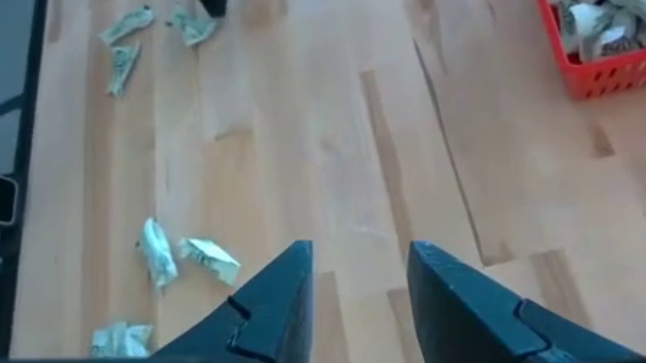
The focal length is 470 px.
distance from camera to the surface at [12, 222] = 15.7 inches.
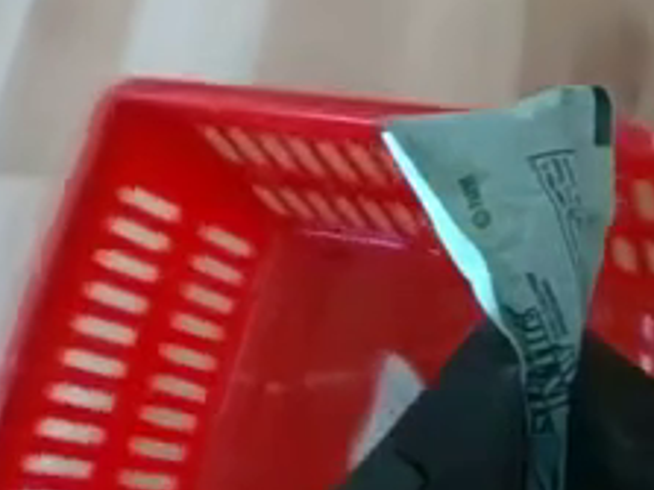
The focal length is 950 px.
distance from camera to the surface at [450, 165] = 3.8 inches.
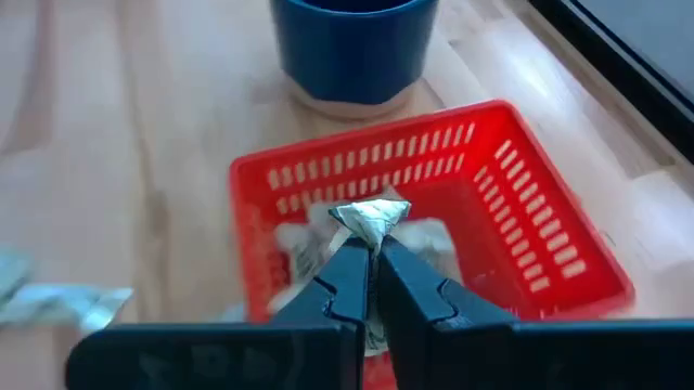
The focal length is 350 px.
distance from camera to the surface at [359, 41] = 7.5 inches.
